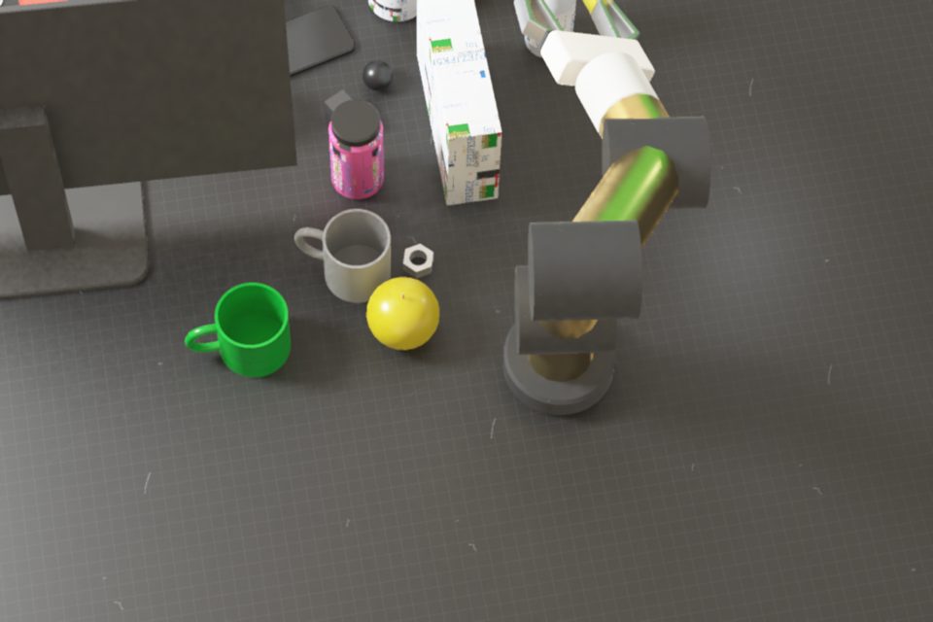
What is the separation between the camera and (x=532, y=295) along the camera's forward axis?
2.481 m

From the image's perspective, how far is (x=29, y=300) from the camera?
2.918m

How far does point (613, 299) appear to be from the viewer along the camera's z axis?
2.454 metres

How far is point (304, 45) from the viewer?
3.073 meters

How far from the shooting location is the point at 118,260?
115.45 inches

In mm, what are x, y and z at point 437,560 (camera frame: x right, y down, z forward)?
(-31, 272, 2783)

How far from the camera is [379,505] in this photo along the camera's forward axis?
2.811 meters

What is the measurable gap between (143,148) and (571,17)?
0.552 metres

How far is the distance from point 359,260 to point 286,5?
0.368 m

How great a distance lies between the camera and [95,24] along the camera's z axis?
259.4 centimetres

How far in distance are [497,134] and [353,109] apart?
16.8cm

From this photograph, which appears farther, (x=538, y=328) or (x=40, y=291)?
(x=40, y=291)

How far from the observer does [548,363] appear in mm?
2811

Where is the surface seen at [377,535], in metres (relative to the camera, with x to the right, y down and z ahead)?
(-0.098, 0.246, 2.795)

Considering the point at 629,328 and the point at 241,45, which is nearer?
the point at 241,45

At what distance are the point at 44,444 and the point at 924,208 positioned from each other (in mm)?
1056
